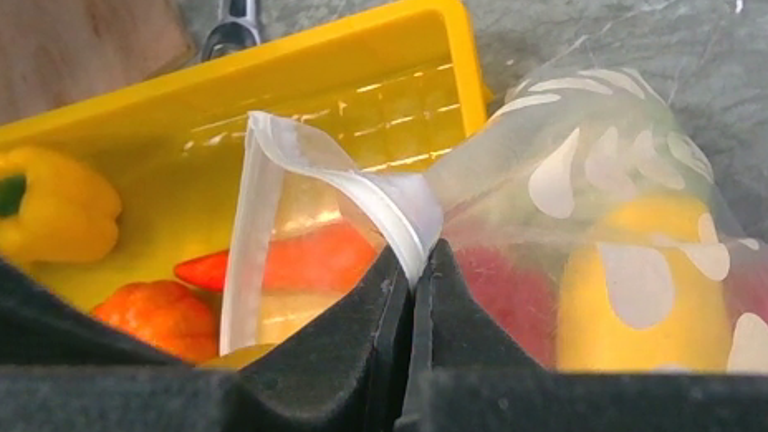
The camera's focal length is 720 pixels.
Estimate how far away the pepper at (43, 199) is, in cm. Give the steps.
Real size ≈ 6.8 cm
Endpoints: (43, 148), (43, 260)
Apparent size = 260 - 148 = 112 px
Distance from the camera = focal length × real size / apparent size = 720 × 6.8 / 112 = 43.7 cm
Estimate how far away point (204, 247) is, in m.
0.466
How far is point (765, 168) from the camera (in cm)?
37.0
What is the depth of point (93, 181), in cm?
45.9
